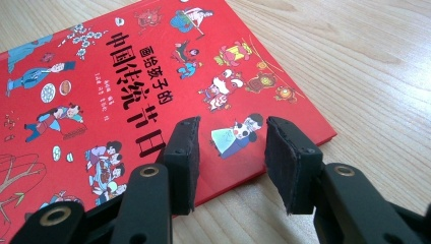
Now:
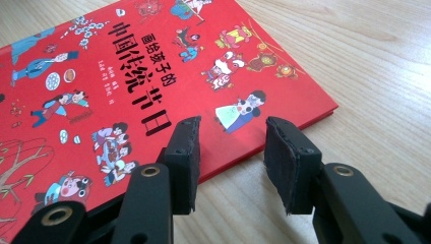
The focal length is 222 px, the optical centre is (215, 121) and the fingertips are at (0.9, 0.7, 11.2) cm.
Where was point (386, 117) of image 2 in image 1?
[386, 146]
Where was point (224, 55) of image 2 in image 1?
[222, 73]
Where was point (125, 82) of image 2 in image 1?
[121, 98]
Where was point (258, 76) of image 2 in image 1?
[256, 98]
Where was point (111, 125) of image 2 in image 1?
[105, 143]
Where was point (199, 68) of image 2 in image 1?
[197, 86]
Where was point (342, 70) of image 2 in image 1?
[342, 93]
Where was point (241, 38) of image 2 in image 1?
[241, 55]
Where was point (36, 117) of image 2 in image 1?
[29, 131]
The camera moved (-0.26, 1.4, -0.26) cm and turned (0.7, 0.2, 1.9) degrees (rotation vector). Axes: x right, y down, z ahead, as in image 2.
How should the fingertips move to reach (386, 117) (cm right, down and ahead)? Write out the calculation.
Same point in image 1: (386, 146)
Lens distortion: small
Corrected for the turn = (386, 146) rotated by (-0.7, -0.2, -1.9) degrees = (386, 143)
Disparity in y = 143 - 117 = 26 px
Pixels from centre = 143 - 121 = 22 px
Depth = (focal length × move down - pixels from centre × move ahead) / disparity = (222 × 1.4 - 22 × (-0.26)) / 26 = (310.8 - (-5.72)) / 26 = 316.52 / 26 = 12.2 cm
Right of the camera ≈ 9.6 cm
Down from the camera ≈ -0.2 cm
From the fingertips = (right, down, depth) - fingertips = (9.6, -0.2, 12.2) - (0.9, 0.7, 11.2) = (8.7, -0.9, 1.0) cm
Is that point where the fingertips would close? no
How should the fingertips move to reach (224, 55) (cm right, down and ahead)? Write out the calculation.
Same point in image 1: (222, 73)
Lens distortion: small
Corrected for the turn = (222, 73) rotated by (-0.7, -0.2, -1.9) degrees = (220, 76)
Disparity in y = 76 - 55 = 21 px
Pixels from centre = 76 - 121 = -45 px
Depth = (focal length × move down - pixels from centre × move ahead) / disparity = (222 × 1.4 - (-45) × (-0.26)) / 21 = (310.8 - 11.7) / 21 = 299.1 / 21 = 14.2 cm
Right of the camera = (x - centre x) × depth / focal length = (224 - 215) × 14.2 / 222 = 0.6 cm
Down from the camera = (y - centre y) × depth / focal length = (55 - 121) × 14.2 / 222 = -4.2 cm
From the fingertips = (right, down, depth) - fingertips = (0.6, -4.2, 14.2) - (0.9, 0.7, 11.2) = (-0.3, -4.9, 3.0) cm
Is that point where the fingertips would close? no
